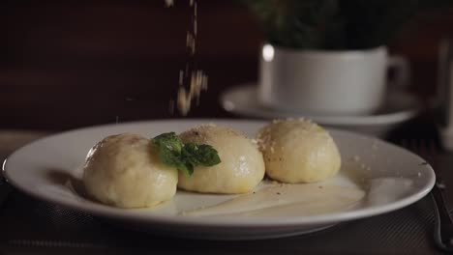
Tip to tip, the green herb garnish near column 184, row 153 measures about 1.5in.
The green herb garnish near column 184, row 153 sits 25.7in from the camera.
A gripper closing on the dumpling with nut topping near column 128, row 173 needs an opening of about 2.0in.
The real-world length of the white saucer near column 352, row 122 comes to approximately 6.3in.
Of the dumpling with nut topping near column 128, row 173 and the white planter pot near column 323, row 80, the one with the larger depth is the white planter pot.
